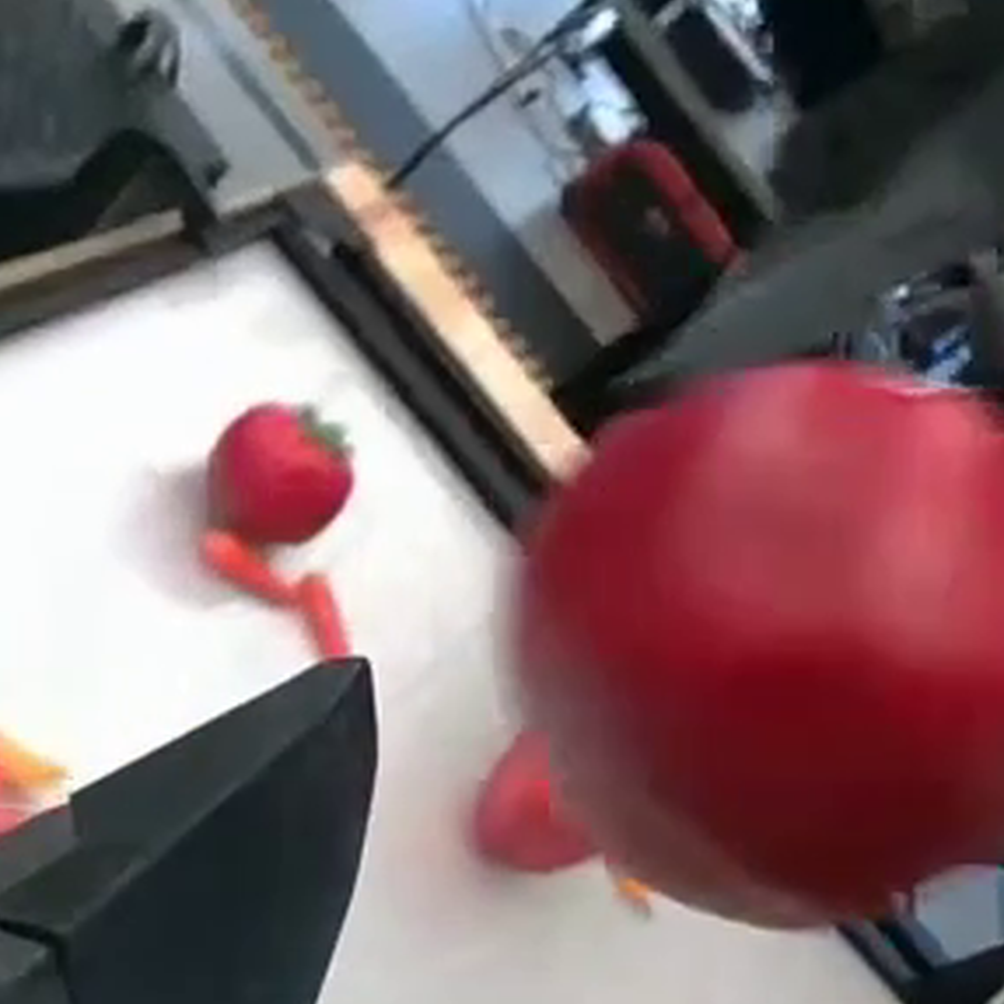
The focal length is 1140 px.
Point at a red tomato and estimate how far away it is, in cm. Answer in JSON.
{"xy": [802, 624], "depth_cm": 11.0}
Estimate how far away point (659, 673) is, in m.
0.112
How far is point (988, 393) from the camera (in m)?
0.193
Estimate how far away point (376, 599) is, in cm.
62.2
